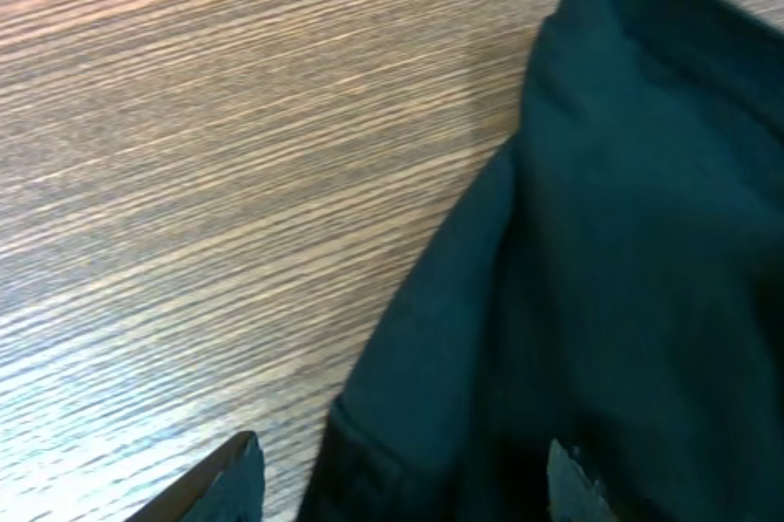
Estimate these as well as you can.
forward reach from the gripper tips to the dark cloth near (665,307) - 49 millimeters.
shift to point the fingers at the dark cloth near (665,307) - 66 millimeters right, 3 millimeters up.
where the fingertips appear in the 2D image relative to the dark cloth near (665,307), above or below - Below.
